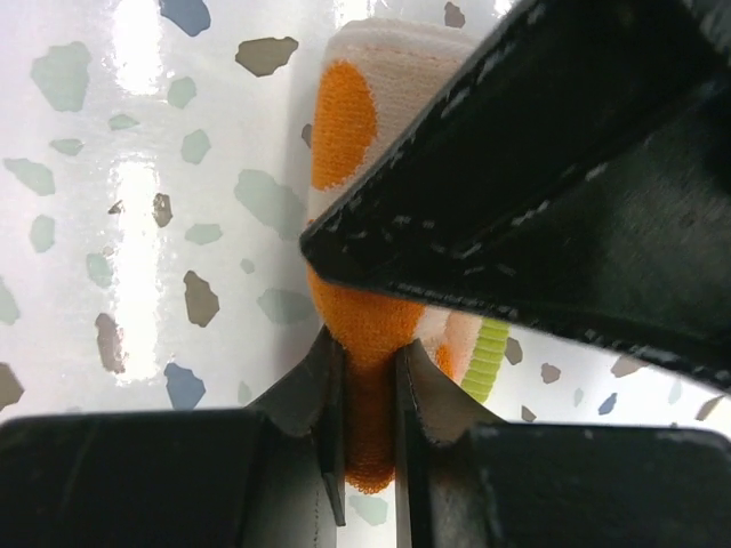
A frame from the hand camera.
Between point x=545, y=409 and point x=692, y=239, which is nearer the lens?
Point x=692, y=239
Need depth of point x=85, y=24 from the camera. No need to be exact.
127 mm
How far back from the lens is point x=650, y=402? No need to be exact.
211 mm
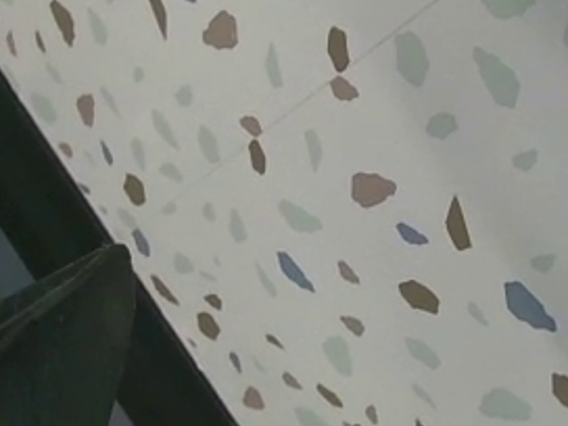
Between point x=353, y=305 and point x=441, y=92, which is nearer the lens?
Point x=441, y=92
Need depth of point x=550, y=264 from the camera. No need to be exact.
217 mm
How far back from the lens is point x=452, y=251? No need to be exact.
243 mm
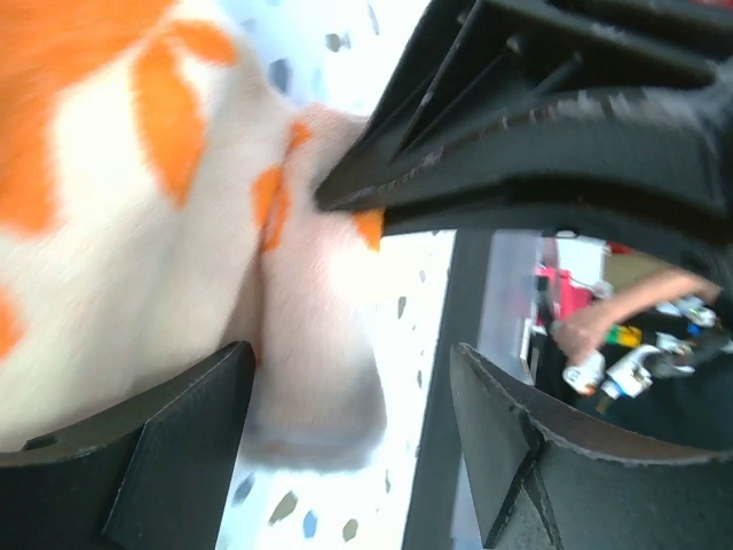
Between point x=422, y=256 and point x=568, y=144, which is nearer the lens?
Point x=568, y=144
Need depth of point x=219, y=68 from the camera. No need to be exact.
119 mm
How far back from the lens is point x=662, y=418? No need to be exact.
887 mm
